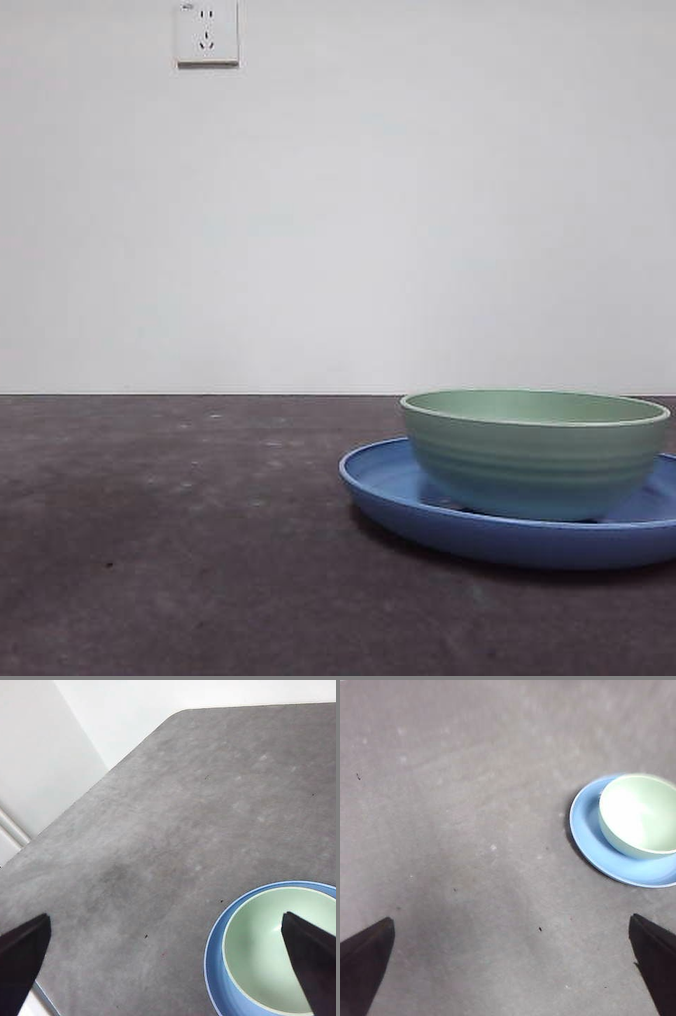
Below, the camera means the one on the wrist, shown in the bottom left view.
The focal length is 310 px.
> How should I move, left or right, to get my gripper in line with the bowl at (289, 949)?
right
